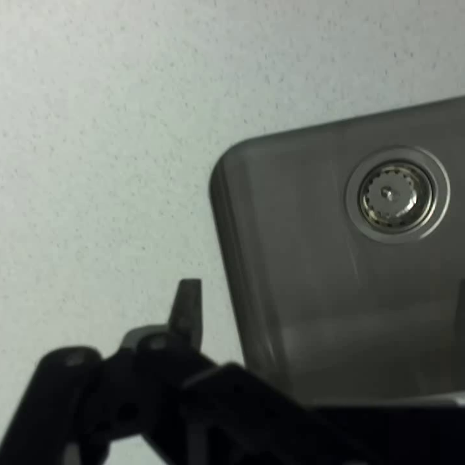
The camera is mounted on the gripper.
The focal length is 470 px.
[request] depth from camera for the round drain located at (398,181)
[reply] I'd say 21.7 in.
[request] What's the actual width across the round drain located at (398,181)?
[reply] Something like 4.6 in.
